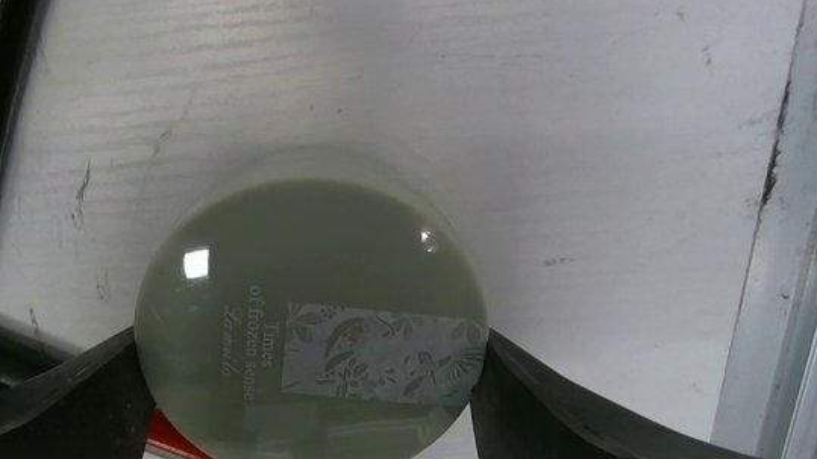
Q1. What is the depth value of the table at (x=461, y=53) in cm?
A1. About 13.0 cm.

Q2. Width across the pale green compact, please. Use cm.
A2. About 7.3 cm.

